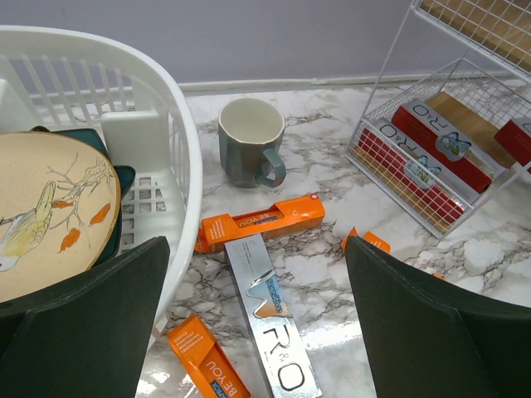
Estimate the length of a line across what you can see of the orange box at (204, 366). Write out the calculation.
True size ≈ 4.2 cm
Opposite edges: (190, 376), (224, 354)
Size in the image = sqrt((224 - 190)^2 + (376 - 354)^2) = 40 px
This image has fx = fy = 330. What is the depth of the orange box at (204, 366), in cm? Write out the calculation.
Distance from the camera = focal length * true size / size in the image = 330 * 4.2 / 40 = 34.6 cm
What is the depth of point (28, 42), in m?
0.371
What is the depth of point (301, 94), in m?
0.611
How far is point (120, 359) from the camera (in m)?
0.103
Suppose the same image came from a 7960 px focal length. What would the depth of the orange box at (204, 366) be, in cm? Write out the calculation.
Distance from the camera = focal length * true size / size in the image = 7960 * 4.2 / 40 = 835.8 cm
